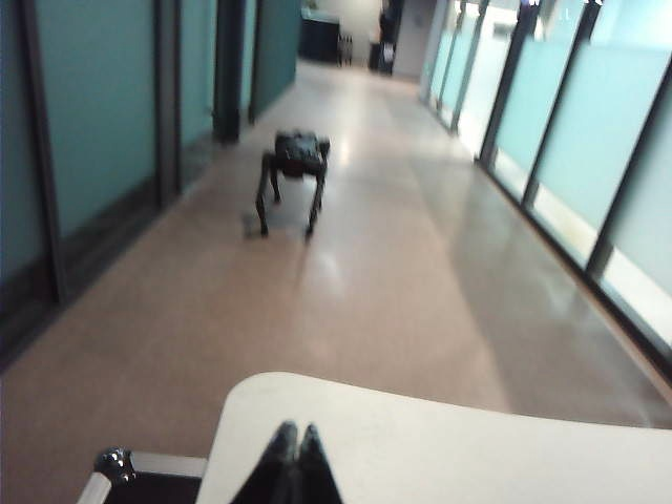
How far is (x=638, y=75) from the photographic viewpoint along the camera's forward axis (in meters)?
2.34

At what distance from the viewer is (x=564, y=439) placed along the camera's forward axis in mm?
433

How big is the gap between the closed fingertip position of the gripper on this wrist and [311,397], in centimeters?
34.8

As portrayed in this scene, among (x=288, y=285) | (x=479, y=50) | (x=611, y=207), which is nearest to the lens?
(x=288, y=285)

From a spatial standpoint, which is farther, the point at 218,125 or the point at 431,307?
the point at 218,125

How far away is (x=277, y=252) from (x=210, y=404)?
1.06 metres

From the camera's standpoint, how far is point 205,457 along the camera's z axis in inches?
49.04

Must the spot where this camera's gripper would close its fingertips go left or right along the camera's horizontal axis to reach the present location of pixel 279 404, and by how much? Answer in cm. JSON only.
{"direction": "left", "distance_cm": 4.7}

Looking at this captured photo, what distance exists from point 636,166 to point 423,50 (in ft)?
17.73

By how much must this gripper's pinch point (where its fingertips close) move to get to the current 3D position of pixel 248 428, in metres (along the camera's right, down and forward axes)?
(-0.069, 0.105, 0.293)

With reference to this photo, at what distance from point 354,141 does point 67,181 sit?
3.41 m

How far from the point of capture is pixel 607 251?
8.066 feet

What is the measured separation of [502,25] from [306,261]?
3.42m

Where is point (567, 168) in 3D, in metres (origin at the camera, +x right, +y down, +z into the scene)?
(1.355, -0.517, 2.916)

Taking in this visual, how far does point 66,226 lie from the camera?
5.541 feet

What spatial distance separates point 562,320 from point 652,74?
123.2cm

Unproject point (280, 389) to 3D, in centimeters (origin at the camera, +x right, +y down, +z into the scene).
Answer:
(-5.8, 12.3, 43.3)

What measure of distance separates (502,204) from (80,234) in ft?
9.36

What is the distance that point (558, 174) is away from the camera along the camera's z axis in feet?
9.94

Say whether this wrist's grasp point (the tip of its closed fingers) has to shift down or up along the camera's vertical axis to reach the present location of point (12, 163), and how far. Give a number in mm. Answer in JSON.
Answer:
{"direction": "up", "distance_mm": 284}

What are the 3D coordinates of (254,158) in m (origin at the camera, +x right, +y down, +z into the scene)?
(-0.709, -0.749, 3.740)

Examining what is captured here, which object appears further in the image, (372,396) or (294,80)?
(294,80)

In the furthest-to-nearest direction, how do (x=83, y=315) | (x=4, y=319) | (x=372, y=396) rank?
(x=83, y=315)
(x=4, y=319)
(x=372, y=396)

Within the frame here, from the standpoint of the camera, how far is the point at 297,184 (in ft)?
10.88

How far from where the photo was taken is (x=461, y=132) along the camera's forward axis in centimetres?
542.2

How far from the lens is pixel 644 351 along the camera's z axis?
6.622 ft

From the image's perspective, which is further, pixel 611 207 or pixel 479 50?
pixel 479 50
